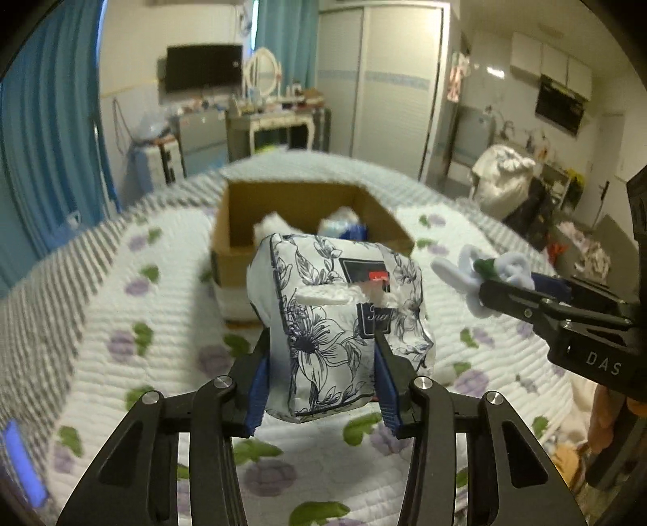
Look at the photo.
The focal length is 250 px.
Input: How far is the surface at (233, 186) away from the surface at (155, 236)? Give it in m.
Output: 0.179 meters.
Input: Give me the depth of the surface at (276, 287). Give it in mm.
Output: 98 millimeters.
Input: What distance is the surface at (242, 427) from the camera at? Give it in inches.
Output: 2.5 inches.
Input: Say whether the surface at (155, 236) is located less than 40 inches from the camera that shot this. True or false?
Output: True.
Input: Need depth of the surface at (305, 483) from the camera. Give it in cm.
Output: 16.1 centimeters.
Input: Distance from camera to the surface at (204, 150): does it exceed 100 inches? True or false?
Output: False.
